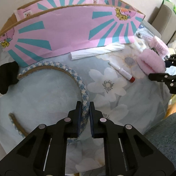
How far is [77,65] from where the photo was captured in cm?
15.3

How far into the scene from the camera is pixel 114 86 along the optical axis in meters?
0.136

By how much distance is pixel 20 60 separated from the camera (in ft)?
0.439

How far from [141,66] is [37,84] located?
0.719ft

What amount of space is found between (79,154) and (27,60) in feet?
0.704

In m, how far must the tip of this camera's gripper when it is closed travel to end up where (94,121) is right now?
0.053

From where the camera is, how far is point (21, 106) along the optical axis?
12.9 cm

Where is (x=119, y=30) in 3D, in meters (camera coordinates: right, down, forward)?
(0.071, -0.131, 0.144)

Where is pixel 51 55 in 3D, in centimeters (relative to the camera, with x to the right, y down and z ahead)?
(-7.9, -7.1, 16.0)

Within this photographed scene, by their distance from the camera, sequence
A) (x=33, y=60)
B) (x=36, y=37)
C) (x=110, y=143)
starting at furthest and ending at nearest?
1. (x=33, y=60)
2. (x=36, y=37)
3. (x=110, y=143)

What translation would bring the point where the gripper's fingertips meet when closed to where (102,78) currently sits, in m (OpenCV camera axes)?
(0.030, -0.053, 0.011)

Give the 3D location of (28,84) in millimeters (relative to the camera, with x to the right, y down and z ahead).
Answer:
(-128, -9, 144)

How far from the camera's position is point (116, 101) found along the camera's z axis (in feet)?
0.421

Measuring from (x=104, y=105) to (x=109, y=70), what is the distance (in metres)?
0.064

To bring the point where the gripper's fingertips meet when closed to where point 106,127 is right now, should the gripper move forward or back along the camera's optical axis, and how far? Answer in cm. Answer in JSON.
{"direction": "back", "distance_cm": 6.3}

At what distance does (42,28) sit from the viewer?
9.7 centimetres

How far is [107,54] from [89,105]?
0.365 feet

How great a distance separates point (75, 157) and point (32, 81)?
0.169 m

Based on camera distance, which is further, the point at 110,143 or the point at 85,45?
the point at 85,45

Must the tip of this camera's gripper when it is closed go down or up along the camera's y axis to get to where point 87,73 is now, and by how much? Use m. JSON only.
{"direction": "up", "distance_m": 0.061}

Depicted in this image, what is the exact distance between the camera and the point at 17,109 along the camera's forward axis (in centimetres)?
12.6

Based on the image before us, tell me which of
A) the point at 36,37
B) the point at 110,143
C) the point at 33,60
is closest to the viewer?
the point at 110,143

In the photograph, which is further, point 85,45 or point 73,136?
point 85,45

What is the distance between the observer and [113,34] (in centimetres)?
15.7

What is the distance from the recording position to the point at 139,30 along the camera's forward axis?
0.654ft

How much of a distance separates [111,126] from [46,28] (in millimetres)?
166
